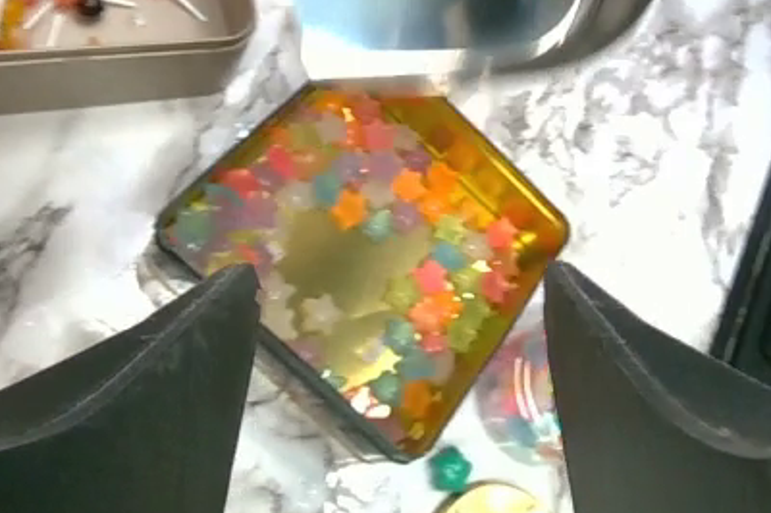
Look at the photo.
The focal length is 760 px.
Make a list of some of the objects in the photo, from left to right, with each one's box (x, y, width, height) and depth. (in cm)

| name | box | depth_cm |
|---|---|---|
| star-shaped gummy candy | [301, 293, 42, 41] | 40.6 |
| star-shaped gummy candy | [314, 112, 35, 35] | 44.1 |
| star-shaped gummy candy | [332, 189, 34, 41] | 43.3 |
| green candy | [362, 208, 31, 35] | 43.9 |
| star-shaped gummy candy | [362, 120, 33, 30] | 45.4 |
| green candy | [368, 372, 35, 35] | 40.8 |
| green candy | [382, 316, 34, 39] | 42.1 |
| green candy | [384, 276, 34, 36] | 43.1 |
| star-shaped gummy candy | [393, 170, 33, 32] | 45.3 |
| star-shaped gummy candy | [412, 258, 35, 37] | 44.0 |
| green candy | [428, 446, 44, 48] | 40.5 |
| green candy | [434, 214, 32, 33] | 45.7 |
| green candy | [449, 266, 35, 29] | 45.0 |
| clear glass jar | [476, 322, 87, 143] | 40.9 |
| star-shaped gummy candy | [482, 270, 31, 35] | 45.6 |
| star-shaped gummy candy | [486, 218, 32, 33] | 47.0 |

